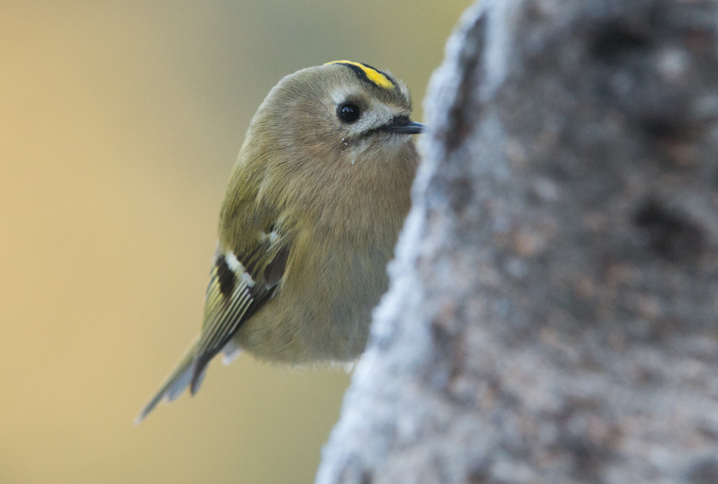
<question>Camera-to-small bird at (307, 221) range? No need to be exact.</question>
<answer>197 millimeters</answer>
<question>Which is closer: the surface at (573, 376), the surface at (338, 228)?</question>
<answer>the surface at (573, 376)</answer>
<question>At what distance from the camera does the surface at (550, 15) appear? No need to be exact.</question>
<answer>108 millimeters</answer>
<question>Depth of the surface at (573, 186) from the viewer? No need to be exact.</question>
<answer>108 millimeters</answer>
<question>How far off is the small bird at (307, 221) from the surface at (338, 228)? No need to be exact.</question>
<answer>7 millimeters</answer>
<question>How far from the surface at (573, 186) is the surface at (573, 376)? No need to be exact.</question>
<answer>20 millimeters</answer>
